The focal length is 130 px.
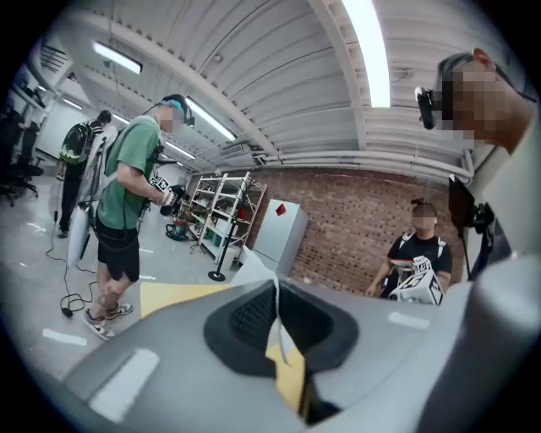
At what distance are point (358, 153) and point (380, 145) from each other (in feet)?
1.794

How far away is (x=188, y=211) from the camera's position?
4199mm

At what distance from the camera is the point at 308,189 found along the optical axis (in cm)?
239.2

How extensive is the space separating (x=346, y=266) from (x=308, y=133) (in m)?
2.365

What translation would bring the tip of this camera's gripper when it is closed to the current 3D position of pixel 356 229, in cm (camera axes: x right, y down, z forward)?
(124.2, 13.9, 162.4)

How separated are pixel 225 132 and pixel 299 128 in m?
1.425

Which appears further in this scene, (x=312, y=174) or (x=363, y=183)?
(x=312, y=174)

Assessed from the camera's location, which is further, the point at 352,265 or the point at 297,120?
the point at 297,120

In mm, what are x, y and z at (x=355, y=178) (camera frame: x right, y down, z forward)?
(1407, -656, 1933)

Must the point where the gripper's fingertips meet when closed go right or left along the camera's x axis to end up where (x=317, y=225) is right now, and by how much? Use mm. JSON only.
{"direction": "right", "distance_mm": 738}

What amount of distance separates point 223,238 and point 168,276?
1192mm

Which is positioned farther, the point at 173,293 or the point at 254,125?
the point at 254,125

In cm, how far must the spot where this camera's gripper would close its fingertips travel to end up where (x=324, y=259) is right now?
204.0

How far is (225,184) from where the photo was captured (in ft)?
12.405

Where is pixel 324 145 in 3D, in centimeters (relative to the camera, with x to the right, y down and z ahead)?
(99.9, -140.8, 224.1)

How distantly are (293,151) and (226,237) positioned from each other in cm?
244.0

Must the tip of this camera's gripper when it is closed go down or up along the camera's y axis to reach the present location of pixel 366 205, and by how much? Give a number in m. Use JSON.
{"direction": "up", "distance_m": 0.225}

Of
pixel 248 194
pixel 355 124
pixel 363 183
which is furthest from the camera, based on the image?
pixel 248 194

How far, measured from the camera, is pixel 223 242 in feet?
7.931

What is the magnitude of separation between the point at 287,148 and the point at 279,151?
0.285 m

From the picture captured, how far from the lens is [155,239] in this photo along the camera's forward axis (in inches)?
81.41

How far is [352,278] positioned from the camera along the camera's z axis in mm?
1569

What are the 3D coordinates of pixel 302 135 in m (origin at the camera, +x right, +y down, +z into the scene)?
(0.549, -1.567, 2.189)

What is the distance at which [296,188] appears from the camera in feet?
8.445

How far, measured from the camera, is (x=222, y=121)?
7.705 feet

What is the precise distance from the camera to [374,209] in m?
1.644

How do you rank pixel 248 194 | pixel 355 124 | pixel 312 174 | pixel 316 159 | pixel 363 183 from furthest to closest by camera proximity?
pixel 248 194 > pixel 312 174 > pixel 316 159 > pixel 363 183 > pixel 355 124
